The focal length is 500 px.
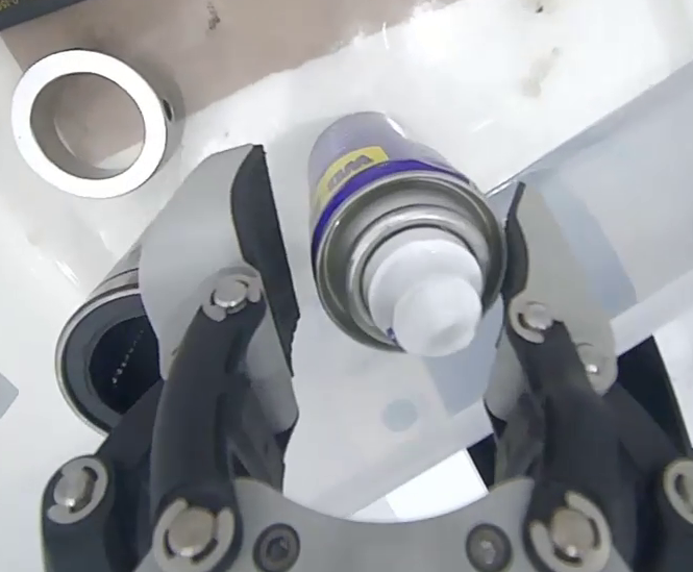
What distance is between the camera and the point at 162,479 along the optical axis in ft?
0.246

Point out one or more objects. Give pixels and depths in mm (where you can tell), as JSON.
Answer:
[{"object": "metal ring", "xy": [89, 123]}, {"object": "spray can", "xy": [394, 206], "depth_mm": 103}]

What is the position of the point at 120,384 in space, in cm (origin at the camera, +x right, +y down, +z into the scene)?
(-6.2, 2.7, 15.0)

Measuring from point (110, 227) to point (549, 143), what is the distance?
17.8 cm

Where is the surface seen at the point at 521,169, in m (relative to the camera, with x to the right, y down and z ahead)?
(0.073, -0.048, 0.198)

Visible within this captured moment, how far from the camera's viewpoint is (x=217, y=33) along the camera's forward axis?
0.555ft

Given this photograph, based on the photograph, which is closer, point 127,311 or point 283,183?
point 127,311

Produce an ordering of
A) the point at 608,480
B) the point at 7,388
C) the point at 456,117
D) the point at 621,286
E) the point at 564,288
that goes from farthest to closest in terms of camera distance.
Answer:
the point at 456,117 > the point at 7,388 > the point at 621,286 > the point at 564,288 > the point at 608,480

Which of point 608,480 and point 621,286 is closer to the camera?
point 608,480

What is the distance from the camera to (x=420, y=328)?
100 millimetres

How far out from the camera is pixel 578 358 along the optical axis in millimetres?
86

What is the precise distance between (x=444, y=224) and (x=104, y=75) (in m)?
0.128

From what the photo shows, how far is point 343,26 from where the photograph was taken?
17.0cm

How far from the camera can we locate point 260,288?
10.1cm

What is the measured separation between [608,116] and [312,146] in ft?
0.408

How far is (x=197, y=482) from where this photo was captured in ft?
0.242

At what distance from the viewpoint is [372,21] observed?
0.170m

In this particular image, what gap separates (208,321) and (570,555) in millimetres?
66
